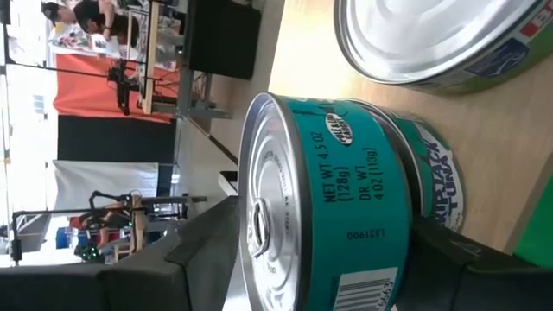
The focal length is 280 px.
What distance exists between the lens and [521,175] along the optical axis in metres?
0.093

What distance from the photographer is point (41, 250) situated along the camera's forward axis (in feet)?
11.997

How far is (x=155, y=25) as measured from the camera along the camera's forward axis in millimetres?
2296

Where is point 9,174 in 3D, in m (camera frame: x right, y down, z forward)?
(-3.240, 0.203, 3.325)

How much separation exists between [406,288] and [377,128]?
46 mm

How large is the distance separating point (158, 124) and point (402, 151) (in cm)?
420.7

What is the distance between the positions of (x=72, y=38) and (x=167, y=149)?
1.705 m

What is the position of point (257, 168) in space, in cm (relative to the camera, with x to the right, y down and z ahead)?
(-0.8, 0.4, 10.3)

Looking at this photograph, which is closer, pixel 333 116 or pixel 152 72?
pixel 333 116

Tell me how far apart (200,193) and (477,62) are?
3.803 metres

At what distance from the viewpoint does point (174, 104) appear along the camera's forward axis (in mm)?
2821

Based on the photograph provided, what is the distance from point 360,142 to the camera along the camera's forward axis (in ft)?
0.255

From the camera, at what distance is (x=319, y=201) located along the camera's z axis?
0.223ft

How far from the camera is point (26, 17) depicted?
9.611 ft

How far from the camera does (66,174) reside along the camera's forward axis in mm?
3562

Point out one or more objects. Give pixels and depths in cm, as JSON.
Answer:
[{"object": "teal tin", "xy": [436, 187], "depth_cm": 9.7}]

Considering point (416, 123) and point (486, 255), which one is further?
point (416, 123)

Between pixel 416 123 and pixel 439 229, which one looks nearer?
pixel 439 229
